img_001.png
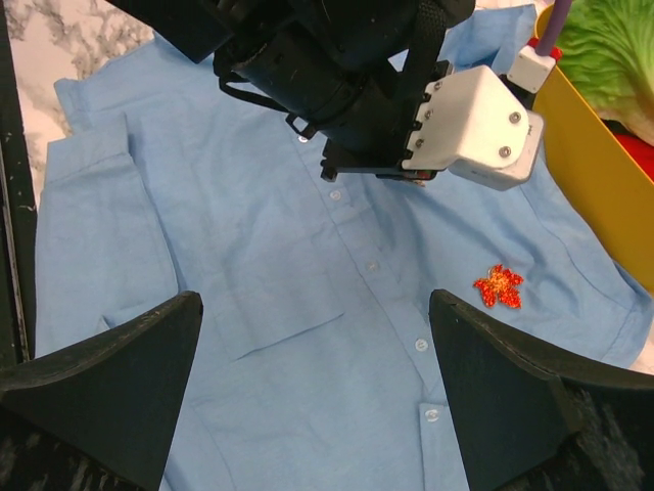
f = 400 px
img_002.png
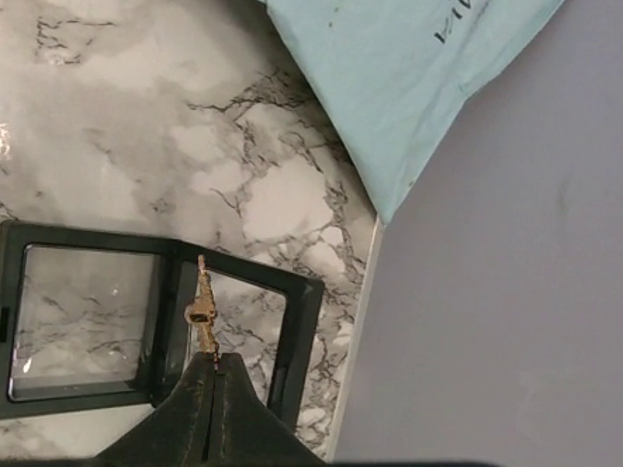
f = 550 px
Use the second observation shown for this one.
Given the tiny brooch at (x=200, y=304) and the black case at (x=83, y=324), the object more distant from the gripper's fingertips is the black case.
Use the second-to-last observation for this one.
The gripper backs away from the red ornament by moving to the left.
